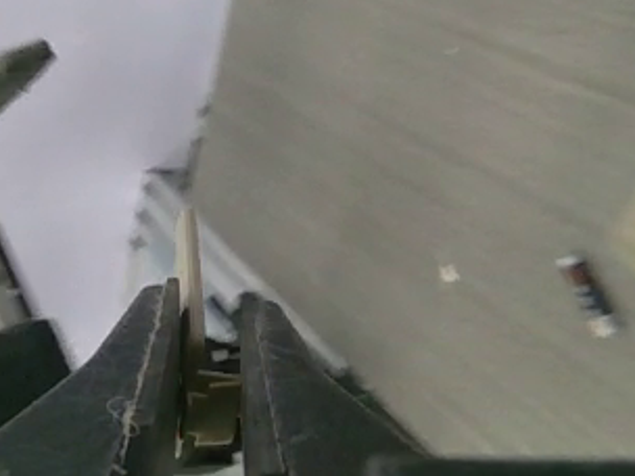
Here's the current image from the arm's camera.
I want to know how far the spot at (97,307) is from the camera. 889 mm.
What depth does the camera see the spot at (608,326) at? 432 mm.
How far from the camera would you say the spot at (226,422) is? 140 mm.
If I drew a straight line from the spot at (226,422) to the spot at (337,466), how long would it be? 63 mm.
